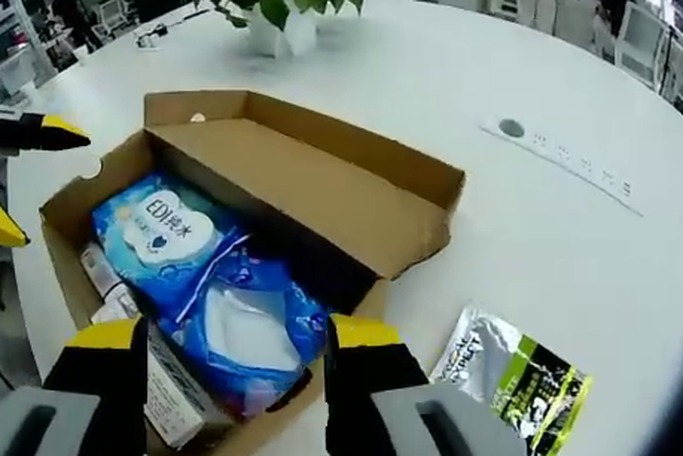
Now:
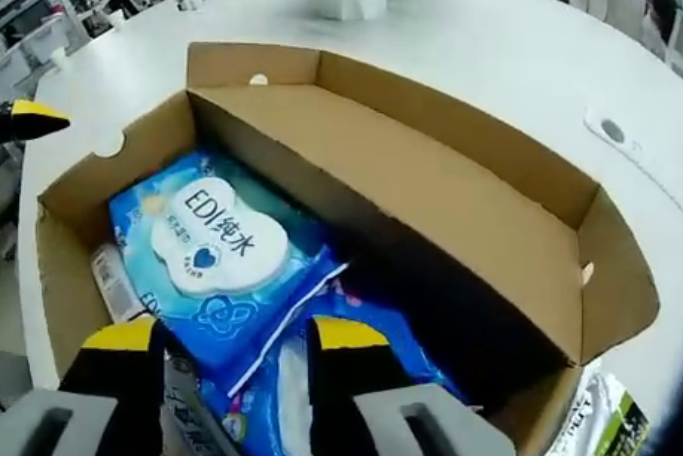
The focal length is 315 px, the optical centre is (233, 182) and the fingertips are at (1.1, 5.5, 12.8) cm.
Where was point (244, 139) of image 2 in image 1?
[186, 164]
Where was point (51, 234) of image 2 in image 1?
[53, 235]
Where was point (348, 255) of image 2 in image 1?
[250, 231]
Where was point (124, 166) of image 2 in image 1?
[101, 185]
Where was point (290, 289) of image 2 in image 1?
[212, 254]
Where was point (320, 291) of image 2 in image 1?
[230, 253]
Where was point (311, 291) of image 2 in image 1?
[223, 252]
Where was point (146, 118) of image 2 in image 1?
[116, 150]
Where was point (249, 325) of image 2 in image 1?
[188, 278]
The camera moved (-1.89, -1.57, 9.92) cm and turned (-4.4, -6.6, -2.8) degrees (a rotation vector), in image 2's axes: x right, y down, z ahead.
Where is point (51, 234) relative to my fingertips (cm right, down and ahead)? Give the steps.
Same point in image 1: (53, 235)
Lens distortion: too large to triangulate
Depth by eye ≈ 19.9 cm
Right of the camera ≈ -13.3 cm
Down from the camera ≈ 3.8 cm
From the fingertips = (right, down, depth) − fingertips = (-13.3, 3.8, 19.9) − (1.1, 5.5, 12.8) = (-14.4, -1.7, 7.1) cm
Between the fingers? no
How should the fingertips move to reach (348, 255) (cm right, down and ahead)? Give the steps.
Same point in image 1: (250, 231)
Lens distortion: too large to triangulate
Depth by eye ≈ 14.8 cm
Right of the camera ≈ 5.8 cm
Down from the camera ≈ 3.7 cm
From the fingertips = (right, down, depth) − fingertips = (5.8, 3.7, 14.8) − (1.1, 5.5, 12.8) = (4.7, -1.8, 2.0) cm
Between the fingers? no
